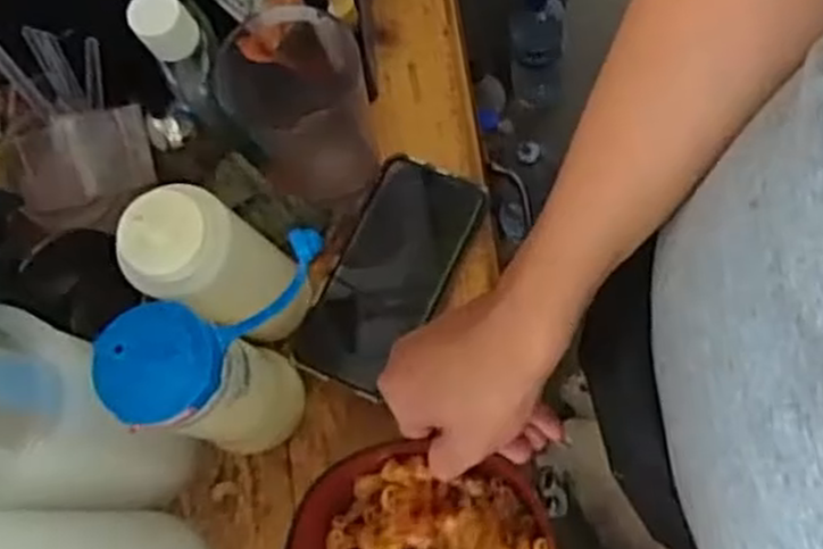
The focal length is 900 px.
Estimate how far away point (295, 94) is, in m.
0.539
